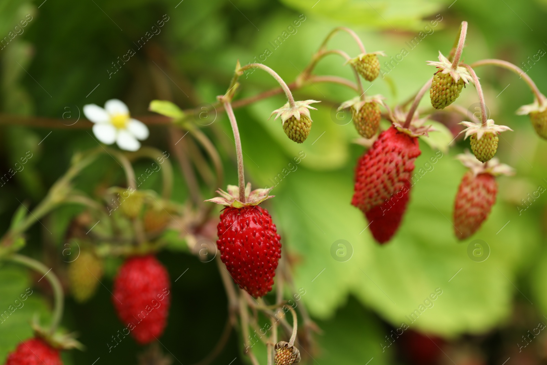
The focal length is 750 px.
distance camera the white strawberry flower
Approx. 164 millimetres
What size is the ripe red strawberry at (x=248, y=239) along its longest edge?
Approx. 18 millimetres
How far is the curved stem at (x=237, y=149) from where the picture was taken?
Approx. 118 millimetres
